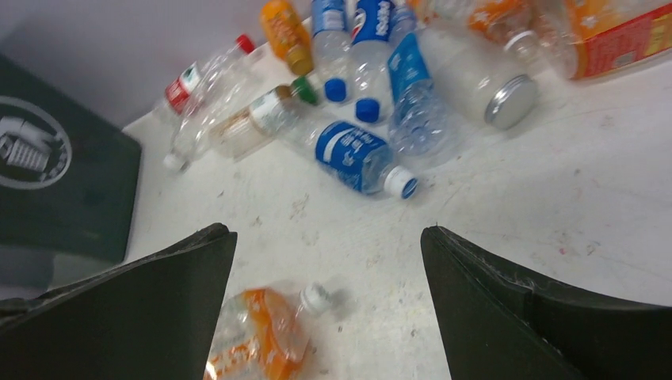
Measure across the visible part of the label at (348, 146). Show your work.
True size ≈ 6.0 cm
Edge pixels: (334, 176), (359, 127)
Apparent size = √((359 - 334)² + (176 - 127)²) = 55 px
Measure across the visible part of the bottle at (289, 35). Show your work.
True size ≈ 5.8 cm
Edge pixels: (271, 46), (304, 28)
Apparent size = √((304 - 271)² + (46 - 28)²) = 38 px
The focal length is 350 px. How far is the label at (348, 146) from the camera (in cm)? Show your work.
Depth = focal length · true size / apparent size = 350 · 6.0 / 55 = 38.2 cm
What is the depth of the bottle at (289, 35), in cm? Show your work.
Depth = focal length · true size / apparent size = 350 · 5.8 / 38 = 53.4 cm
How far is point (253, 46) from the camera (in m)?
0.601
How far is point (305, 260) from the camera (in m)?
0.409
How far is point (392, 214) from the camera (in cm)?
37.8
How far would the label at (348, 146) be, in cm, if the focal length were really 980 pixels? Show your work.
Depth = focal length · true size / apparent size = 980 · 6.0 / 55 = 106.9 cm
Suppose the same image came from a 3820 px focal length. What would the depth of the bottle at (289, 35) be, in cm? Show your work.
Depth = focal length · true size / apparent size = 3820 · 5.8 / 38 = 583.1 cm
